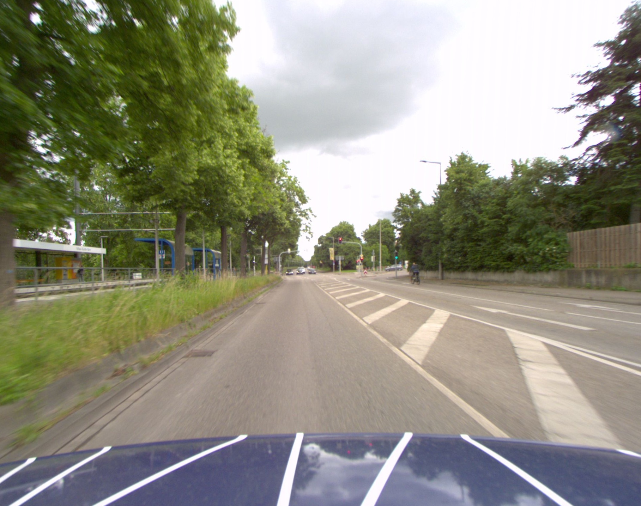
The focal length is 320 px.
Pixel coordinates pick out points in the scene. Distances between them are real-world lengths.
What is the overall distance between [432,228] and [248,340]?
88.4ft

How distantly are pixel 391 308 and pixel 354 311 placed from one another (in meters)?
1.55

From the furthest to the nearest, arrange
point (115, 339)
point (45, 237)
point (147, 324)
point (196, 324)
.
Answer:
point (196, 324) → point (147, 324) → point (115, 339) → point (45, 237)

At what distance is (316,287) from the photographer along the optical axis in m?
29.3

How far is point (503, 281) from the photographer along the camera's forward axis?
22228 millimetres

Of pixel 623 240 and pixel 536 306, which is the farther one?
pixel 623 240

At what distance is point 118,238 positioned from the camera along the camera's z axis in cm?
3625

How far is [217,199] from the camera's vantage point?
527 inches

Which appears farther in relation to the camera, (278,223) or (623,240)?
(278,223)

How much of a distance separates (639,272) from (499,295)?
5.09 m

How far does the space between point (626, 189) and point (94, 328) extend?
64.4 feet

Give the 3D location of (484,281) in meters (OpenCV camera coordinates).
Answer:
(11.91, 2.19, 24.36)

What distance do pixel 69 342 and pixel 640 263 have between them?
62.7 feet

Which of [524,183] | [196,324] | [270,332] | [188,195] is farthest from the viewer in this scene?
[524,183]

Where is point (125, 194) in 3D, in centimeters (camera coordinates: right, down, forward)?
(-733, -215, 1167)

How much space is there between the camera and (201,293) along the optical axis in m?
10.6

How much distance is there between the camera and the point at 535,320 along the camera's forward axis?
9.67 metres

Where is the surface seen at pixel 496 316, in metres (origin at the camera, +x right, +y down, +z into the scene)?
(5.52, 2.02, 10.43)

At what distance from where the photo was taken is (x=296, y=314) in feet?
39.2

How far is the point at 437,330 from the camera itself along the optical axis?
27.6 ft

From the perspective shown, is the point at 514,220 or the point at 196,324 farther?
the point at 514,220

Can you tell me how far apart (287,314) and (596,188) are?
1599 cm

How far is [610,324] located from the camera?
8816 mm
